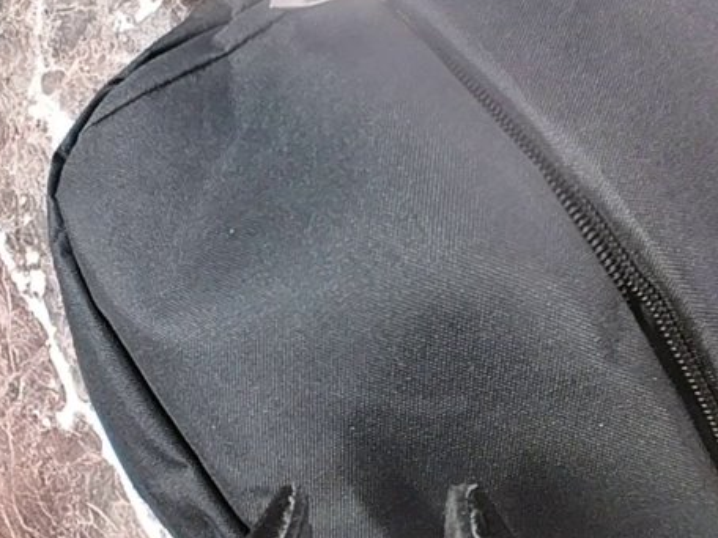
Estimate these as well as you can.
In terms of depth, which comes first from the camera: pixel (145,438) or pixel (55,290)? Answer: pixel (145,438)
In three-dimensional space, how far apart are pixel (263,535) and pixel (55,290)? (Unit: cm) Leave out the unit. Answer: 19.8
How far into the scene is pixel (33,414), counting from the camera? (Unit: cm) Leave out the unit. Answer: 21.9
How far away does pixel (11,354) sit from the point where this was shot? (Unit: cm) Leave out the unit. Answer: 22.6
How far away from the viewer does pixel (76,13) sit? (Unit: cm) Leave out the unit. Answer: 25.4
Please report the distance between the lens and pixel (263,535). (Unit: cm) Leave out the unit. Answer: 7.8
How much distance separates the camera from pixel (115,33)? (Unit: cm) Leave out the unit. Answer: 24.6
